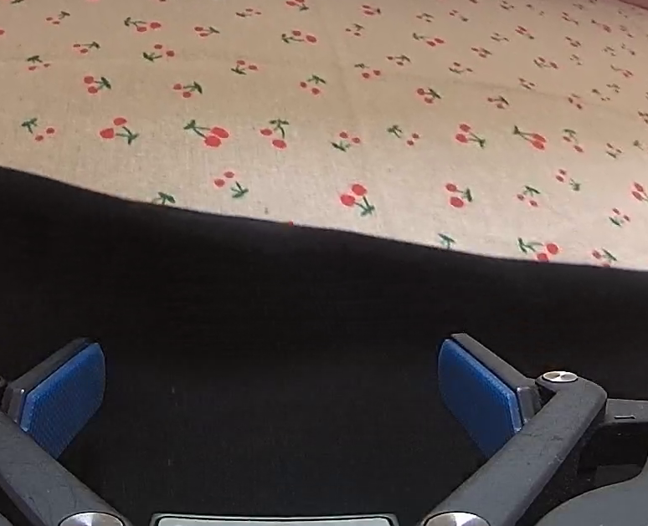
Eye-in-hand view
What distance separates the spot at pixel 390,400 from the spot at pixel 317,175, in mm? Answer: Straight line: 104 mm.
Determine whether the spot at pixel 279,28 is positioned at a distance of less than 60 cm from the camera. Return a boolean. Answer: true
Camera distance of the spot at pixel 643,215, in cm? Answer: I'd say 27.7 cm.
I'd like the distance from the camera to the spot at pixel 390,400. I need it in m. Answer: Approximately 0.175 m.
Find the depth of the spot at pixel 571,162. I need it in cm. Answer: About 29.0 cm from the camera.
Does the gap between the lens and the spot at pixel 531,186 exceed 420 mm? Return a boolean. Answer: false
